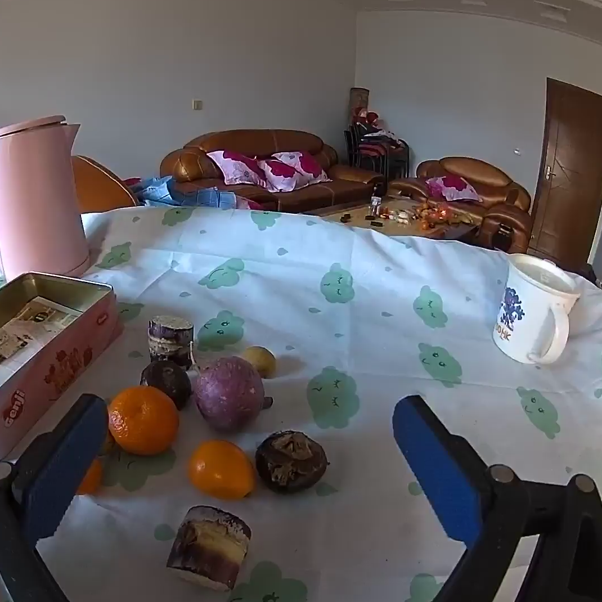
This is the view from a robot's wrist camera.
### If the orange at column 143, row 419 were shoved straight toward the mug, which way would it slide in the camera's view, right or left?
[1] left
[2] right
[2]

### If this photo were rotated a quarter turn clockwise, which part would the mug end up in, bottom or top?
[1] bottom
[2] top
[1]

### If this photo were cropped to just its left half, would most of the orange at column 143, row 419 survive the crop?
[1] yes
[2] no
[1]

